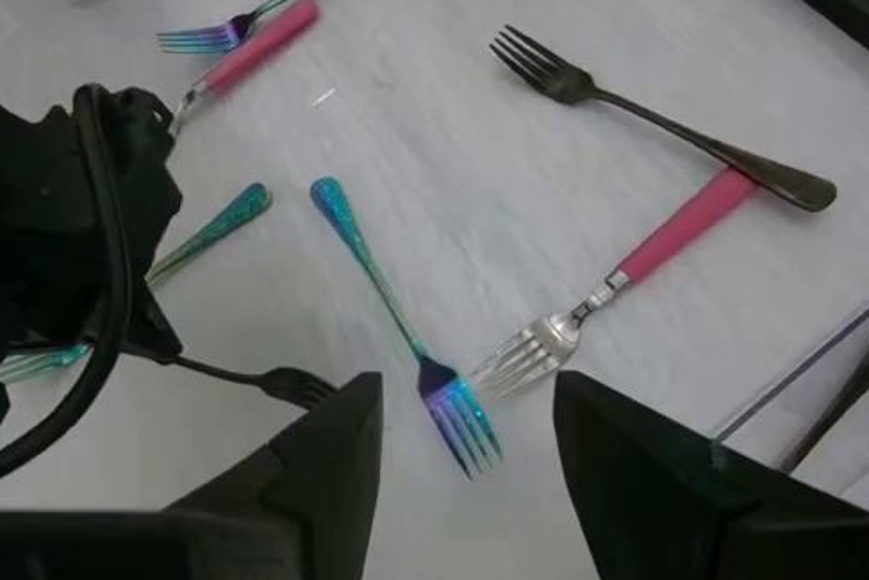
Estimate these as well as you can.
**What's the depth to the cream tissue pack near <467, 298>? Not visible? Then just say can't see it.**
can't see it

**Distance from the jaw tips to the pink fork near <275, 33> along the approach axis? Not visible? Then just say can't see it.**
34.9 cm

**Robot, how far forward along the approach axis is the pink-handled fork near <650, 256> from your fingertips? Not visible? Then just say can't see it.**
19.6 cm

**Where in the image do you see a teal fork, and how far from the camera (in centimeters)? Not visible? Then just say can't see it.**
<395, 318>, 33.1 cm

